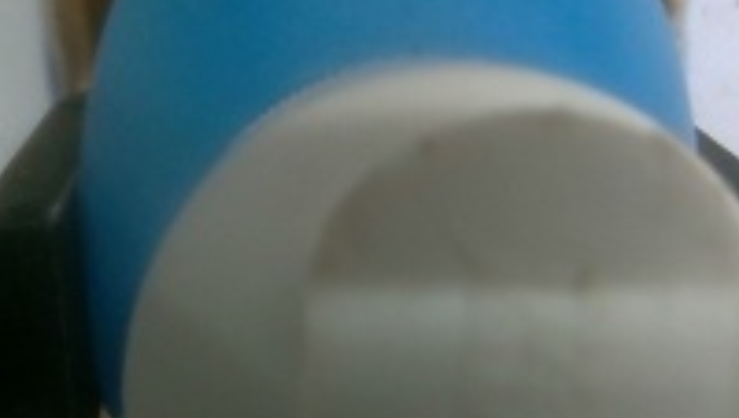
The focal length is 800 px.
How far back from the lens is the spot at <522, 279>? 2.2 inches
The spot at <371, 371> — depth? 2.2 inches
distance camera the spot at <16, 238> 2.9 inches
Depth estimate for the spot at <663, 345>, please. 2.3 inches
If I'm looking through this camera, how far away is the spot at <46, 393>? 3.0 inches
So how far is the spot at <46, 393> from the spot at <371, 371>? 1.5 inches
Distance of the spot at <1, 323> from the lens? 2.9 inches
